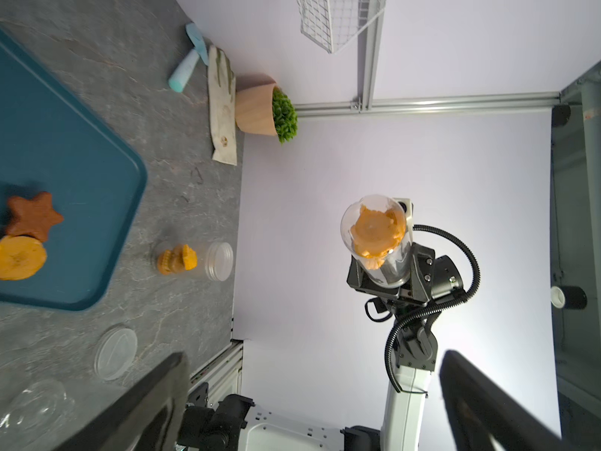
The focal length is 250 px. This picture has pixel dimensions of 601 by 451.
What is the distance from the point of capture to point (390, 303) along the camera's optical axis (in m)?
0.38

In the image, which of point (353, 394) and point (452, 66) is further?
point (353, 394)

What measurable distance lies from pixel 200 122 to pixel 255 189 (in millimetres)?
308

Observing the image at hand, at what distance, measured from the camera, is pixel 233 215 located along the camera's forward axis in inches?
29.47

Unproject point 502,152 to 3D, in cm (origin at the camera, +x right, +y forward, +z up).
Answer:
(60.3, 73.6, 20.4)

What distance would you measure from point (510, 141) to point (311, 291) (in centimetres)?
73.5

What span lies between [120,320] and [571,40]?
992 millimetres

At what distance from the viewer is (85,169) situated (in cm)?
32.8

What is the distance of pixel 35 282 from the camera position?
0.924 feet

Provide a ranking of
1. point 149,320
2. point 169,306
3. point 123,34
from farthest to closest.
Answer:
point 169,306, point 149,320, point 123,34

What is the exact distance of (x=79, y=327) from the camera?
12.99 inches

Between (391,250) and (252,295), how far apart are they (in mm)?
685

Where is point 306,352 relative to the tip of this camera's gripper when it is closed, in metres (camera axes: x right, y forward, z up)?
(0.018, 0.696, -0.320)

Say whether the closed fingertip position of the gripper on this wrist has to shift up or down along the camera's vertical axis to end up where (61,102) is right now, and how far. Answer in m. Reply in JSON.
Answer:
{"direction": "up", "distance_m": 0.182}

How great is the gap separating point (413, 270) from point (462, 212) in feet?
1.85

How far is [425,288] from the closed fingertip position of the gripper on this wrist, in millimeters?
260

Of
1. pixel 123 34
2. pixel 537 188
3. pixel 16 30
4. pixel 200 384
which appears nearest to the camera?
pixel 16 30

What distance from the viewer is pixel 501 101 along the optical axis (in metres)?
0.72

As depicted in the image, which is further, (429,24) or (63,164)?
(429,24)

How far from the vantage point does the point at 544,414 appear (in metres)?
0.66

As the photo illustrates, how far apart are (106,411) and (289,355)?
80.5cm

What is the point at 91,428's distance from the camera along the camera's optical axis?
6.4 cm

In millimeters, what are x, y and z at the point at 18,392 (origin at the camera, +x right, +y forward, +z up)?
(-291, 273, -162)

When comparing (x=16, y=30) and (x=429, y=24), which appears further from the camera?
(x=429, y=24)

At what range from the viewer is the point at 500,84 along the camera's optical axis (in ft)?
2.19

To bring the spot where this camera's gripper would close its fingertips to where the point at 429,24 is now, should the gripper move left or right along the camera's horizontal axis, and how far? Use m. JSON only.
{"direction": "right", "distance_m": 0.259}

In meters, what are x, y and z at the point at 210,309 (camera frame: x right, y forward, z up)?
(-0.221, 0.637, -0.196)
